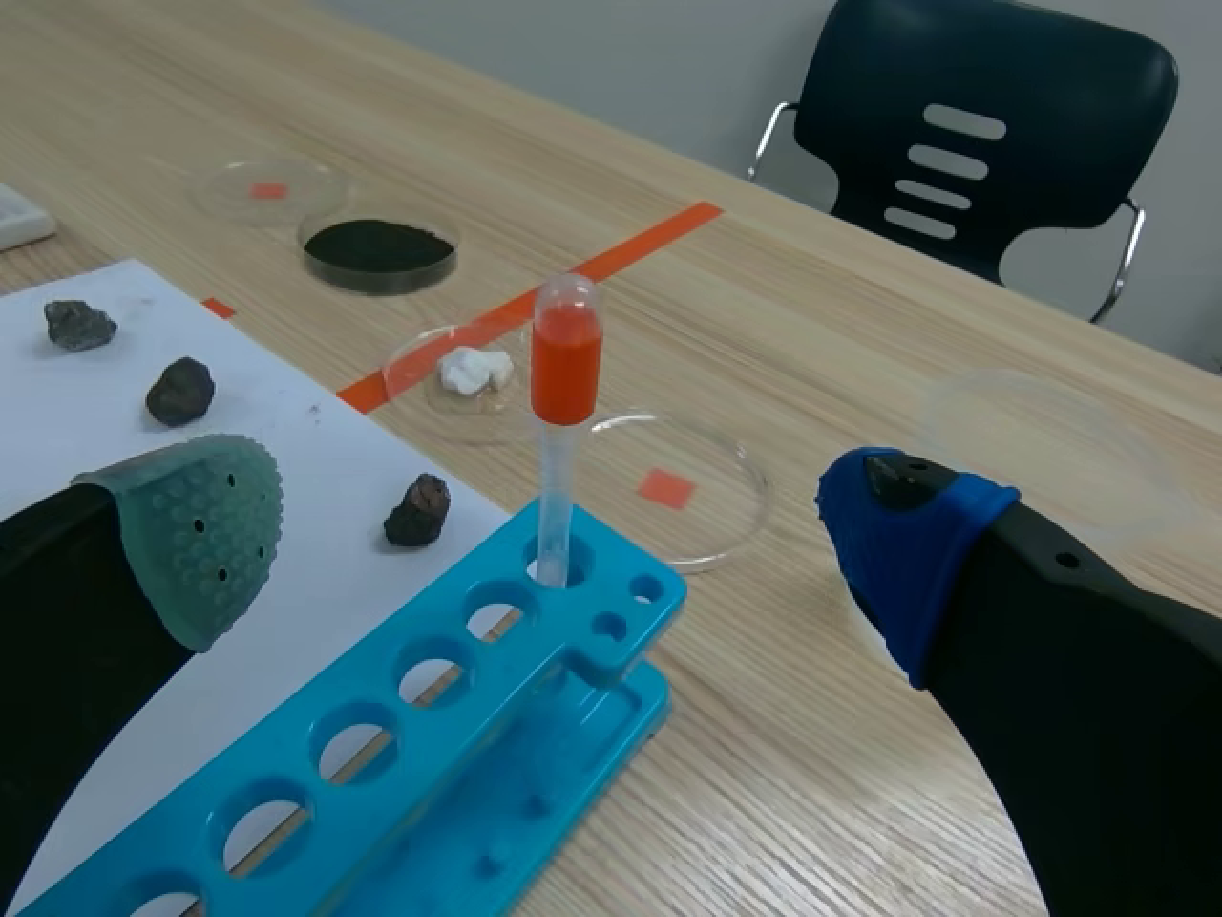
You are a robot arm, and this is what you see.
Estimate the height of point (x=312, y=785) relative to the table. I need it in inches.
2.9 inches

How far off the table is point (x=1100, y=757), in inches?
6.6 inches

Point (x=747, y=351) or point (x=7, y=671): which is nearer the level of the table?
point (x=747, y=351)

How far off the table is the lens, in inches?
9.0 inches

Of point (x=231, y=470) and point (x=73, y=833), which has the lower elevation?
point (x=73, y=833)

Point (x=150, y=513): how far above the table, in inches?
6.1 inches

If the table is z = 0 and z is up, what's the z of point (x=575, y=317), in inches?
6.3 inches

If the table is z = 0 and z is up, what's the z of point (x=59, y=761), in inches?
5.5 inches

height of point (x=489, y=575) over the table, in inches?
2.9 inches

